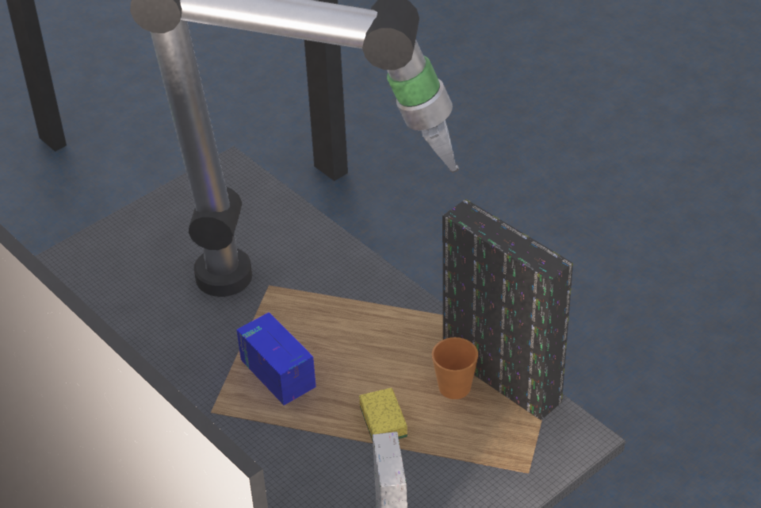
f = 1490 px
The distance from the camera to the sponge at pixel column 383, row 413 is 7.9 feet.
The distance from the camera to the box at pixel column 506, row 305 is 7.6 feet.
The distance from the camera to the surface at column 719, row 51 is 14.9 feet.
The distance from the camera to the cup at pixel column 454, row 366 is 8.1 feet.
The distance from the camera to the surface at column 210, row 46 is 15.2 feet.
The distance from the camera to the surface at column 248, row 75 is 14.9 feet.
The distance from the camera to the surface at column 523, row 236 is 7.4 feet.
